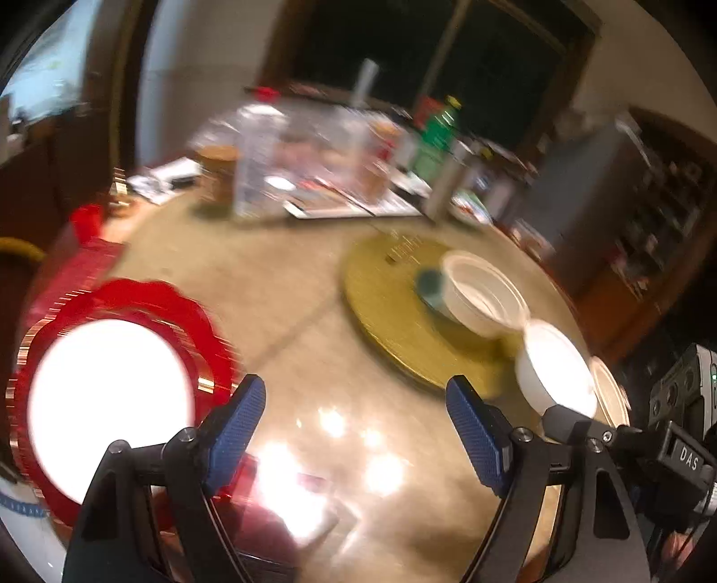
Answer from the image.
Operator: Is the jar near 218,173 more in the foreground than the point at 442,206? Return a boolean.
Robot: True
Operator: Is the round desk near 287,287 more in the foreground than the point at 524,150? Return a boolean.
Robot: True
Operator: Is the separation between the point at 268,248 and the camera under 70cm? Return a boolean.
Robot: True
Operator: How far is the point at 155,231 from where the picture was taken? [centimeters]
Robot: Close to 31.9cm.
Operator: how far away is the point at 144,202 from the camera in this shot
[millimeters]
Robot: Somewhere near 362mm.
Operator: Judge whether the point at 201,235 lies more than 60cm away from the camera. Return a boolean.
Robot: False
